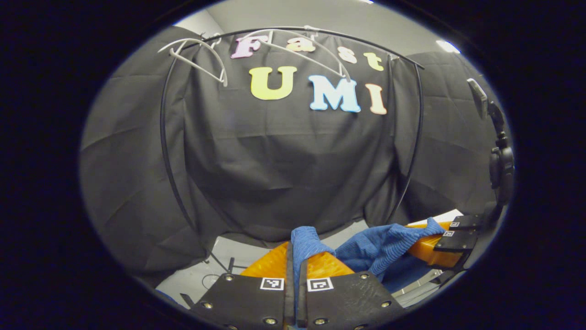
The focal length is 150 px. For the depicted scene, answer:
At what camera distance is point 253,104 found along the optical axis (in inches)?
30.53

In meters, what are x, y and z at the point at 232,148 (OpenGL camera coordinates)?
(-0.353, 0.128, -0.801)

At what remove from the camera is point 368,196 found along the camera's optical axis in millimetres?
991

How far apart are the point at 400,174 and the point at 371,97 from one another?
0.709m

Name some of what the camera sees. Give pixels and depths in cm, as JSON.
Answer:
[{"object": "floor", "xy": [237, 247], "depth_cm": 89.1}]

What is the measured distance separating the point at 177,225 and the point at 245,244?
0.529 m

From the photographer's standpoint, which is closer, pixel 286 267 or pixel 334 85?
pixel 286 267

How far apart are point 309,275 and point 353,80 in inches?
40.62

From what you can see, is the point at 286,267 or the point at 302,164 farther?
the point at 302,164

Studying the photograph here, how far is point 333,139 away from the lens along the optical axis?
828mm

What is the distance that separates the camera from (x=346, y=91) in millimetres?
763

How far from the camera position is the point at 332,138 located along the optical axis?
82.8 centimetres

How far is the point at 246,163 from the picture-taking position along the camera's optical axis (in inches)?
32.36

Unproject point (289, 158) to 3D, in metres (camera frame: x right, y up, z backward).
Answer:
(-0.020, 0.060, -0.832)

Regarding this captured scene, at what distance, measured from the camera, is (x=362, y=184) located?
954 millimetres

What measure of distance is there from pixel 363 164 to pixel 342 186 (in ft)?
0.709

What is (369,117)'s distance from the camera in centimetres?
81.1
